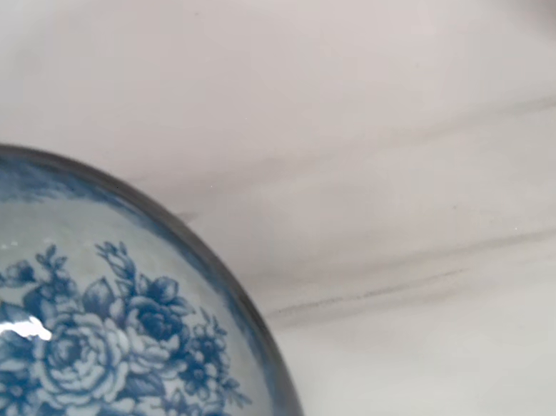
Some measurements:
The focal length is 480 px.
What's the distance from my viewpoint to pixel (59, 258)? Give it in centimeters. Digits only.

11.5

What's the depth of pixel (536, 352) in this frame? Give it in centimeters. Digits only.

12.5

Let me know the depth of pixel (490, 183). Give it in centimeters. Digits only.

12.6

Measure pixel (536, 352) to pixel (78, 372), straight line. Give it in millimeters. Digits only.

118

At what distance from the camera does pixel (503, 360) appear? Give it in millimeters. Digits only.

126

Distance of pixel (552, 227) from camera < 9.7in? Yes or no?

Yes

